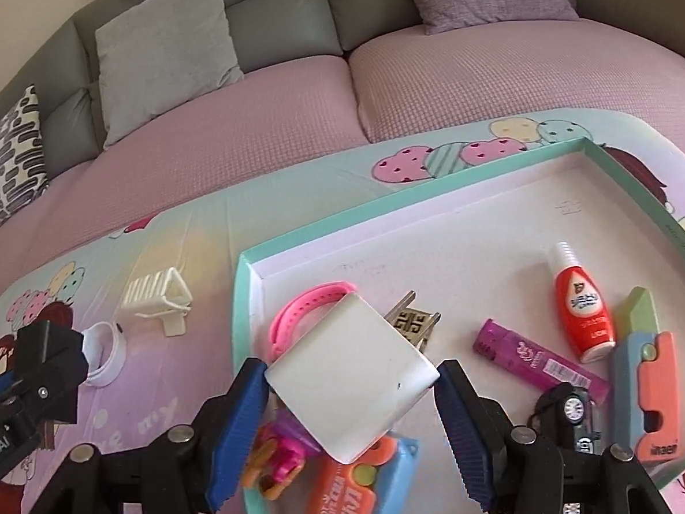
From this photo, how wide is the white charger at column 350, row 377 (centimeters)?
4.1 cm
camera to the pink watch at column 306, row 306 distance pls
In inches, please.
9.0 in
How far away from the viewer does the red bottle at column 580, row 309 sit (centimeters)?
15.9 cm
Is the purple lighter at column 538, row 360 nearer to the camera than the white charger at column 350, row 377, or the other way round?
The white charger
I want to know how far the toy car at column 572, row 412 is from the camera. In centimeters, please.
11.9 cm
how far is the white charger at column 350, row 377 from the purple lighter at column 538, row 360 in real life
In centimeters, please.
11.2 cm
